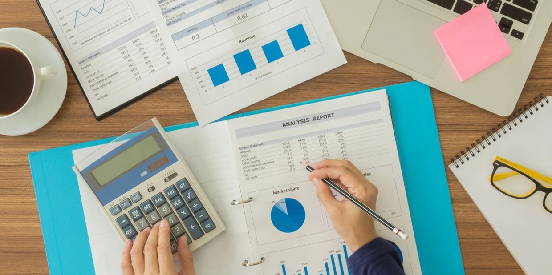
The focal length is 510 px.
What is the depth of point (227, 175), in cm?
67.9
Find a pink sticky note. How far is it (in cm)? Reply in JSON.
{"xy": [473, 41], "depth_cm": 66.7}
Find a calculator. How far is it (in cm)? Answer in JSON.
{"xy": [149, 187], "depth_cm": 65.0}
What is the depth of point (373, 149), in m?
0.680
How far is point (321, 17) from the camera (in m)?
0.676
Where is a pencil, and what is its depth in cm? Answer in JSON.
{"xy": [361, 205], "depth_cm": 61.1}
